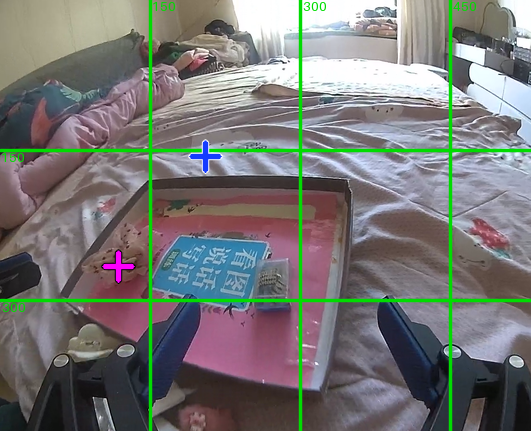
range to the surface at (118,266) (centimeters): 23.5
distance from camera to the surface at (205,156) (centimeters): 47.8
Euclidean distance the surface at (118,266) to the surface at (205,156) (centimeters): 29.7
